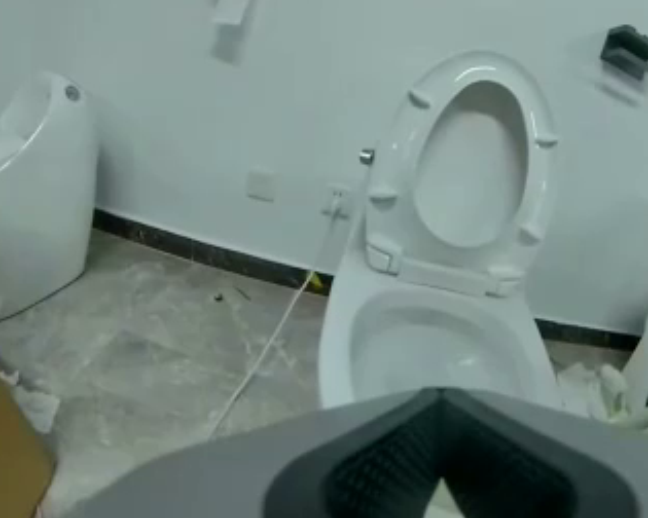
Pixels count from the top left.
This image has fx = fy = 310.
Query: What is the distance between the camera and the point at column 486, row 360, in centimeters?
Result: Its depth is about 52.3 centimeters.
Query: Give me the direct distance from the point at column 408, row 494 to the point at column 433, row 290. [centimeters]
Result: It's about 49.8 centimeters.
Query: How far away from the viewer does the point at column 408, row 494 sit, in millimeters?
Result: The point at column 408, row 494 sits about 86 millimeters away.
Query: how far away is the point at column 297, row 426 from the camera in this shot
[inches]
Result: Estimated at 3.5 inches.
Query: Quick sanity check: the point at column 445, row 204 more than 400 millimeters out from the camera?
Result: Yes
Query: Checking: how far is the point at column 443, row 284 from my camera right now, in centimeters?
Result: Its depth is about 54.7 centimeters.
